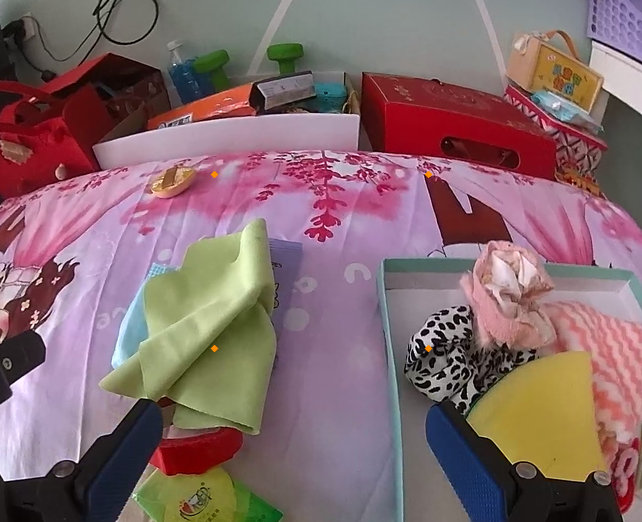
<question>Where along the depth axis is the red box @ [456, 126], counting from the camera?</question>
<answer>Looks like 0.434 meters.</answer>
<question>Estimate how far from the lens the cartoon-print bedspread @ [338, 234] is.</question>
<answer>That's 0.272 meters.</answer>
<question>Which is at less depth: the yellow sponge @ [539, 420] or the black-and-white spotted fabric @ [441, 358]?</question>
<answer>The yellow sponge is nearer the lens.</answer>
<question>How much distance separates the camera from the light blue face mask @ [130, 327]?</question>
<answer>Somewhere near 0.171 meters.</answer>
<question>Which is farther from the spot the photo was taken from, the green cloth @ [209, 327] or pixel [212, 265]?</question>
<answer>That would be pixel [212, 265].</answer>
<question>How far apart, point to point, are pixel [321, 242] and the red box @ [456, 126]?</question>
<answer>Approximately 0.338 meters.</answer>
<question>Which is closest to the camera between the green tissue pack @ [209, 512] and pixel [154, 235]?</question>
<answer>The green tissue pack @ [209, 512] is closer.</answer>
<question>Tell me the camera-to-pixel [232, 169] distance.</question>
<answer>Depth: 0.354 meters.</answer>
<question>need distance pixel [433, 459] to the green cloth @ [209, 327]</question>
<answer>Roughly 0.142 meters in a straight line.</answer>
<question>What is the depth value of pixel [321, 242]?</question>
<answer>I'd say 0.265 meters.</answer>
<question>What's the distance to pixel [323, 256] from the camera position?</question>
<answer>About 0.253 meters.</answer>
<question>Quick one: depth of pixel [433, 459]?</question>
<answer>Estimated at 0.142 meters.</answer>
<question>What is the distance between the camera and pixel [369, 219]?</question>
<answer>It's about 0.288 meters away.</answer>
